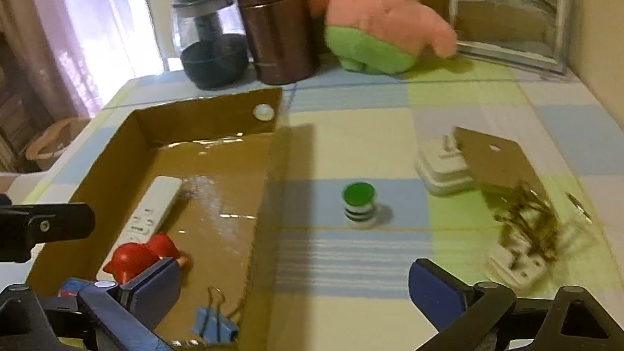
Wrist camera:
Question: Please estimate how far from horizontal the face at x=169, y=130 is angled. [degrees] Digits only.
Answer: 84

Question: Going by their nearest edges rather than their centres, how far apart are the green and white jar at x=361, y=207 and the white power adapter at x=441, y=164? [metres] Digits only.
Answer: 0.06

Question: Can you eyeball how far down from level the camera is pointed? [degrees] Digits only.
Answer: 39

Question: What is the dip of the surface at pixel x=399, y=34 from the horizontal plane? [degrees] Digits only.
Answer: 81

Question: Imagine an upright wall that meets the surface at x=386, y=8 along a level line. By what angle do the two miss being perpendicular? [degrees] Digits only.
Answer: 54

